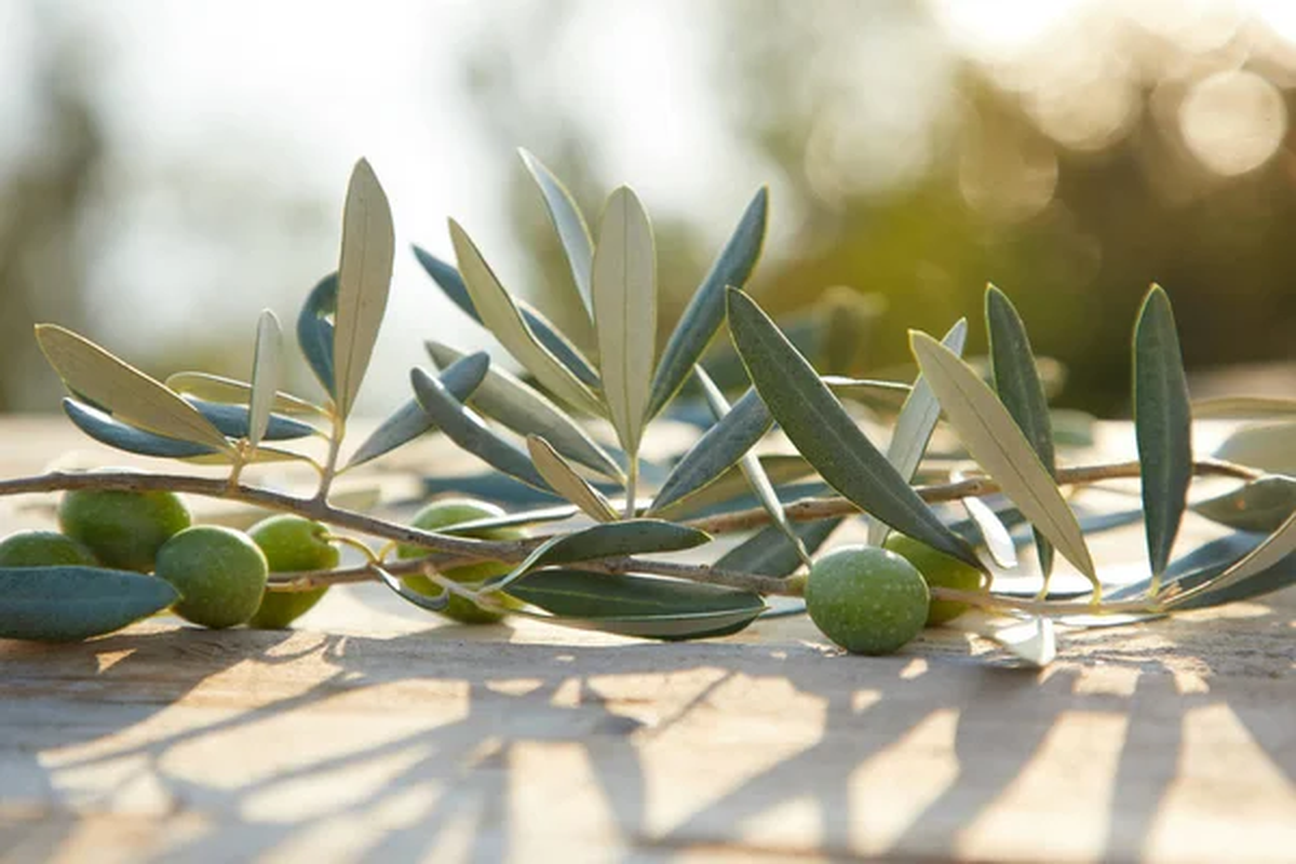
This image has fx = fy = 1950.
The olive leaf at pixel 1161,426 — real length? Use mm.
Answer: Best guess, 52 millimeters.
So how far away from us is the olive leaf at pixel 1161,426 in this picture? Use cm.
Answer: I'd estimate 35.3 centimeters.
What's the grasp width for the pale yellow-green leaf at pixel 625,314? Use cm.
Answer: About 1.1 centimeters across.
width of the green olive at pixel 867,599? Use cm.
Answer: 1.9 centimeters
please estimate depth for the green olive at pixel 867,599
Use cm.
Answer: Its depth is about 34.7 centimeters.
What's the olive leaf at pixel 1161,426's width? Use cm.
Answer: I'd estimate 1.0 centimeters.
